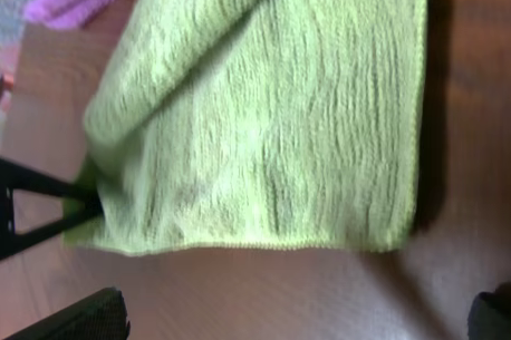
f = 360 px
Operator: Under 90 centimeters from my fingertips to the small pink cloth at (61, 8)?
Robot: Yes
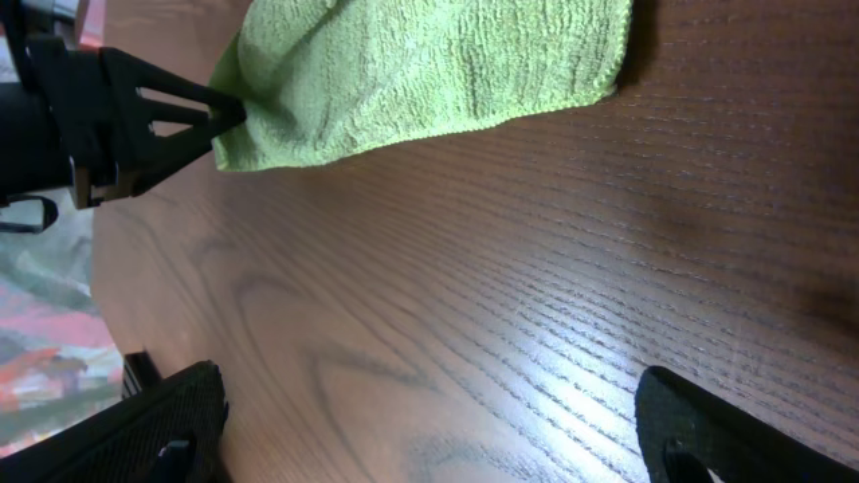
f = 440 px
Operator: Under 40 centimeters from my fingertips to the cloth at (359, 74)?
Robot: Yes
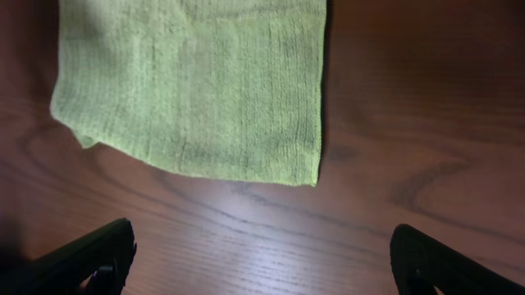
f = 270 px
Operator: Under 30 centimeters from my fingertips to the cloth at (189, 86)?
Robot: Yes
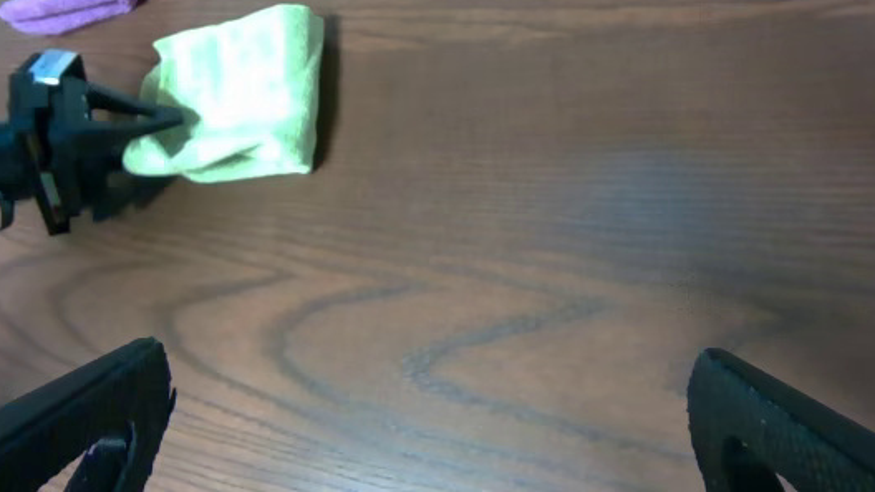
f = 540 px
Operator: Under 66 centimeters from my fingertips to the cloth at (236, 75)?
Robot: Yes
